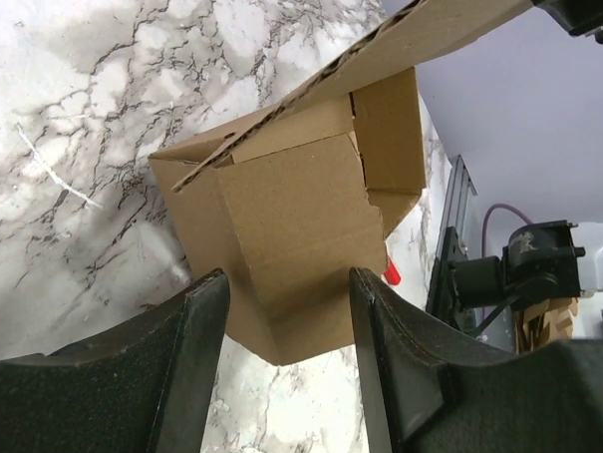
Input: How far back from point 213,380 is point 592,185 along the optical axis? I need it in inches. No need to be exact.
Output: Depth difference is 22 in.
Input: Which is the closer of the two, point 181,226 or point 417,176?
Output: Point 181,226 is nearer the lens.
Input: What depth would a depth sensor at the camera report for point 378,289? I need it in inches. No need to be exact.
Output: Close to 5 in.
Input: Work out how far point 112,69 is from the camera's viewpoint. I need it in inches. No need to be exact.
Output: It's about 7 in away.
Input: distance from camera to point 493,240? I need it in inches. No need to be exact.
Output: 31 in.
